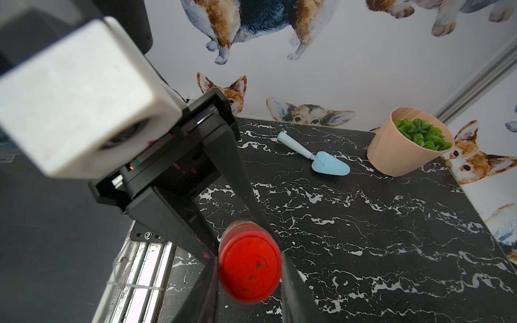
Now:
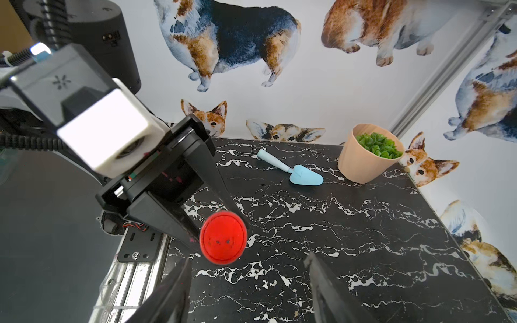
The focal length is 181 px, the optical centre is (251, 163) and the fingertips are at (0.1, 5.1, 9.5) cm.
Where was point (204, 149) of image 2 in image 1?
[229, 137]
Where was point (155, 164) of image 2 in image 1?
[165, 151]
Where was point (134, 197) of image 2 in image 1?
[135, 193]
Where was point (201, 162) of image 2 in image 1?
[223, 153]
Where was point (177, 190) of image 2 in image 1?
[190, 182]
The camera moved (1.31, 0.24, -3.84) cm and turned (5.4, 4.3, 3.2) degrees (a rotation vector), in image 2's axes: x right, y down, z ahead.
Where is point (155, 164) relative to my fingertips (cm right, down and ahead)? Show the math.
Match in image 1: (165, 151)
Lens distortion: small
Corrected for the turn = (165, 151) rotated by (-5.4, -4.3, -3.2) degrees = (148, 173)
Disparity in y = 173 - 164 = 9 px, too small to triangulate
Depth by eye ~ 14.8 cm
Right of the camera = (x - centre x) * depth / focal length = (155 - 251) * 14.8 / 181 = -7.8 cm
Down from the camera = (y - centre y) * depth / focal length = (164 - 163) * 14.8 / 181 = 0.1 cm
From the fingertips = (right, down, depth) - fingertips = (-7.8, 0.1, 14.8) - (0.1, 5.1, 9.5) = (-7.9, -5.0, 5.3) cm
Between the fingers? no
